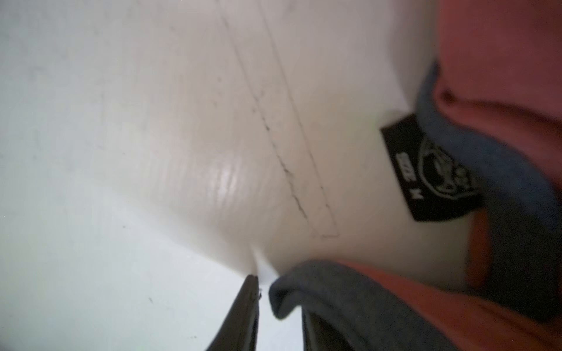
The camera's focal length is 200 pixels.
distance from camera to the point at (361, 269) (mm):
82
distance from camera to the point at (455, 256) (mm):
80
distance from camera to the point at (87, 107) (mm):
71
distance from camera to the point at (333, 122) (mm):
66
